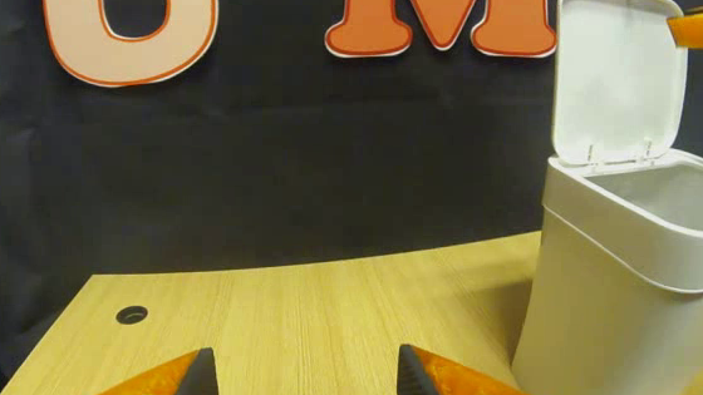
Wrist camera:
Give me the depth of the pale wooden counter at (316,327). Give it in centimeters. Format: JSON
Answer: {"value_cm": 55.5}
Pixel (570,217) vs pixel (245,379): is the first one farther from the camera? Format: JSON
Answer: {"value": false}
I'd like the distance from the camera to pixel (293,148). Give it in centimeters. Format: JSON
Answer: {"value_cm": 55.2}
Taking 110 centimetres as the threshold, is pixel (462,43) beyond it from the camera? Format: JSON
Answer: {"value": false}
